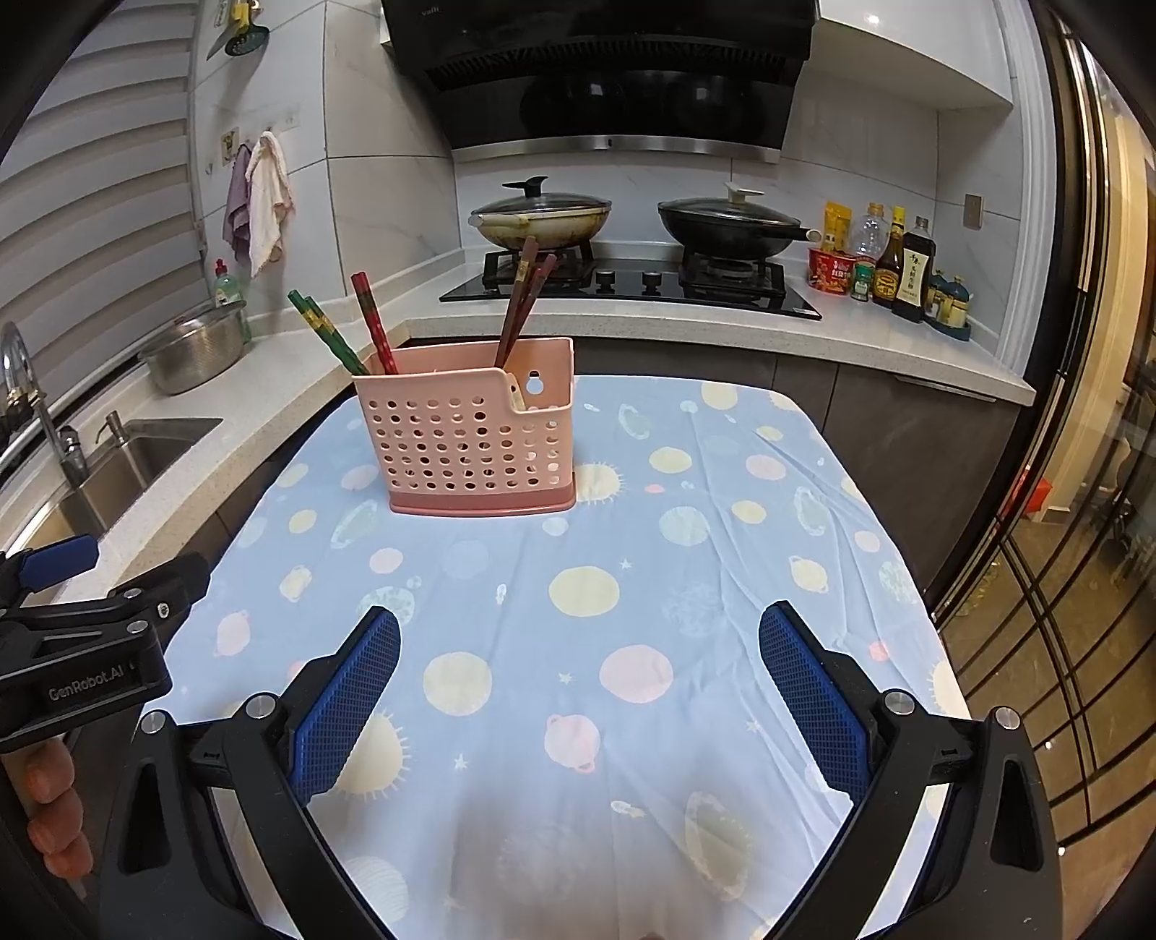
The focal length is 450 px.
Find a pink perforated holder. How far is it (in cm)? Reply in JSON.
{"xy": [455, 448], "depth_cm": 36.7}
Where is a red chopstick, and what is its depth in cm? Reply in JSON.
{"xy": [359, 278], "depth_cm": 33.7}
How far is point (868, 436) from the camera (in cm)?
74.1
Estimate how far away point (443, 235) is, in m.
1.09
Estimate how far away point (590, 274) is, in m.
0.95
